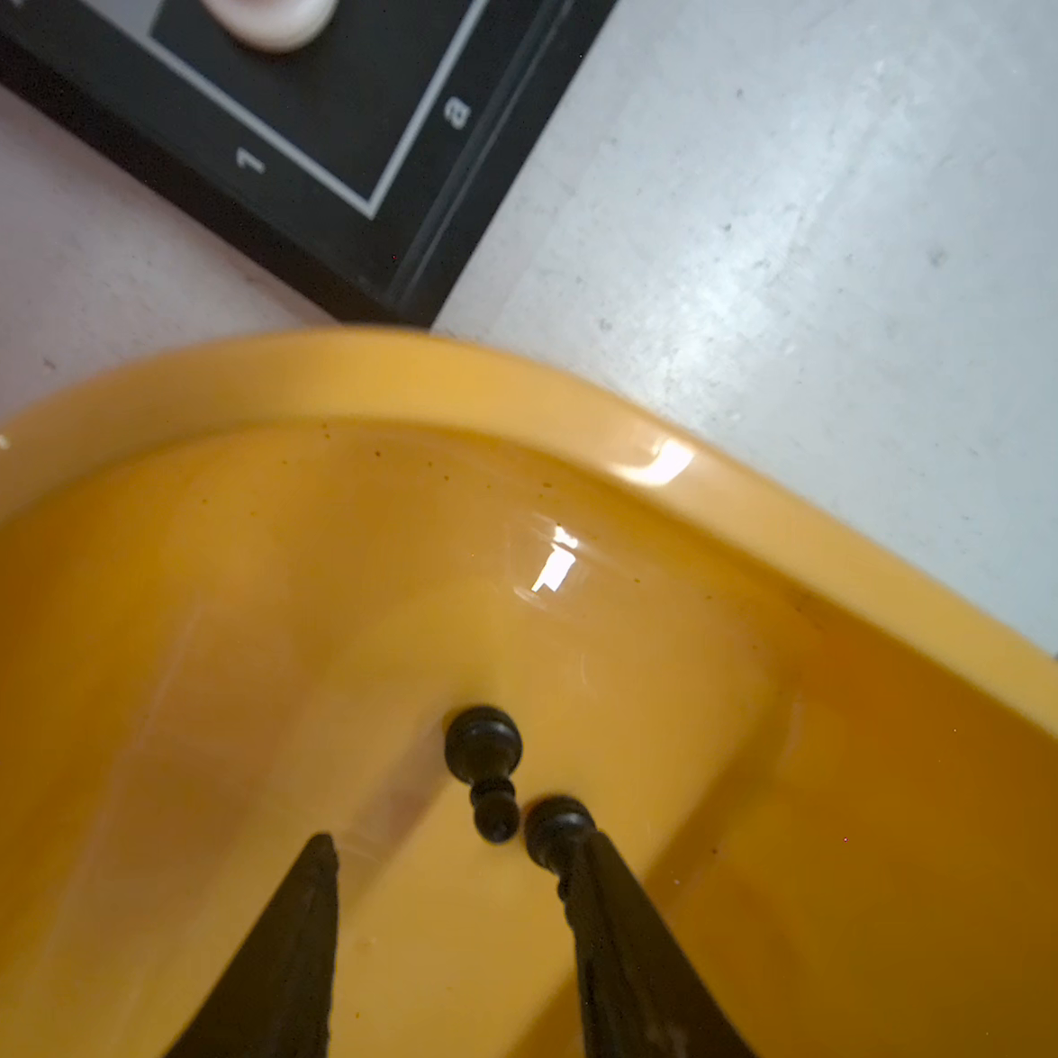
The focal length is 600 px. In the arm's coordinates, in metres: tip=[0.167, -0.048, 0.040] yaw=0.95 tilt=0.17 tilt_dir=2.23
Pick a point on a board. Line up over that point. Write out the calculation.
Board: at (330, 122)
Spot straight below the gripper: (436, 754)
Offset right in the image ≈ -0.015 m
Offset up in the image ≈ 0.101 m
Image right, in the arm's axes = (cos(yaw), sin(yaw)) = (cos(0.95), sin(0.95)) = (0.582, 0.813)
Image up, in the arm's axes = (-sin(yaw), cos(yaw)) = (-0.813, 0.582)
Move = offset right × image right + offset up × image up = -0.015 × (0.582, 0.813) + 0.101 × (-0.813, 0.582) = (-0.091, 0.047) m
New position = tip + move = (0.167, -0.048) + (-0.091, 0.047) = (0.076, -0.001) m
Distance to move = √((-0.091)² + 0.047²) = 0.102 m
Lined up already (within 0.02 m)? 0.102 ≥ 0.02, so no
